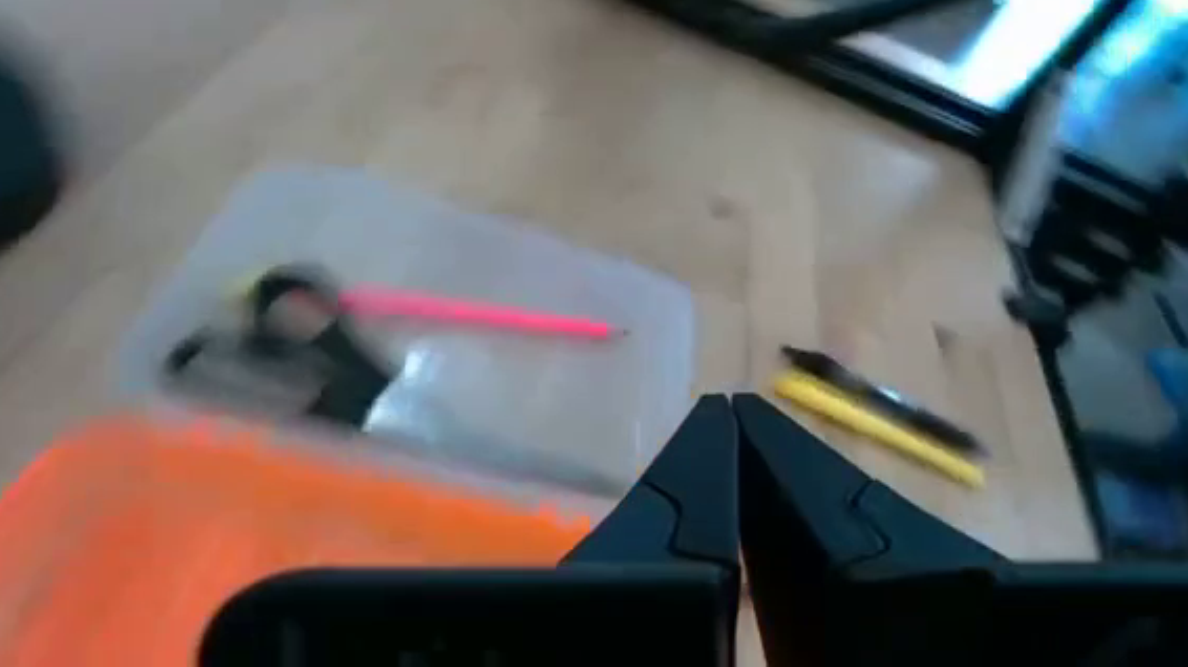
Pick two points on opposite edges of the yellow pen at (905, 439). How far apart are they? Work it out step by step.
True size ≈ 12.7 cm
Edge pixels: (779, 377), (984, 479)
Size in the image = √((984 − 779)² + (479 − 377)²) = 229 px
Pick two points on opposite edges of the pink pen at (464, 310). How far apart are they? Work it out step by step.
True size ≈ 12.4 cm
Edge pixels: (340, 298), (612, 326)
Size in the image = √((612 − 340)² + (326 − 298)²) = 273 px
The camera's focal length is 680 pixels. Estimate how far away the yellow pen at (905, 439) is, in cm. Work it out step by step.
Depth = focal length × true size ÷ size in the image = 680 × 12.7 ÷ 229 = 37.7 cm
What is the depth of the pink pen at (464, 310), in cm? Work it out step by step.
Depth = focal length × true size ÷ size in the image = 680 × 12.4 ÷ 273 = 30.9 cm
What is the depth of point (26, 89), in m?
0.281
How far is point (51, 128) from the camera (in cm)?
27.7
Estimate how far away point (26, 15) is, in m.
0.336
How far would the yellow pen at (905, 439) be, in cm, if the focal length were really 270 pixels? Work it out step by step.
Depth = focal length × true size ÷ size in the image = 270 × 12.7 ÷ 229 = 15.0 cm
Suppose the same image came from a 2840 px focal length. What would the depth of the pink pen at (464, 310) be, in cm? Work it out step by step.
Depth = focal length × true size ÷ size in the image = 2840 × 12.4 ÷ 273 = 129.0 cm
